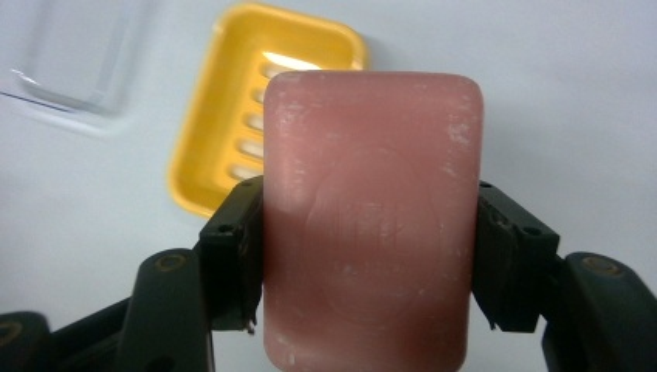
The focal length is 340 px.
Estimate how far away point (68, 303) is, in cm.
24.1
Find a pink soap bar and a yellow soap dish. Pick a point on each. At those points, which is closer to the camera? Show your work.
Pink soap bar: pixel (372, 134), depth: about 6.9 cm
Yellow soap dish: pixel (271, 41), depth: about 21.4 cm
Depths: 6.9 < 21.4
Answer: pink soap bar
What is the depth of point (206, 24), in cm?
24.0
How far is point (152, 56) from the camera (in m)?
0.243
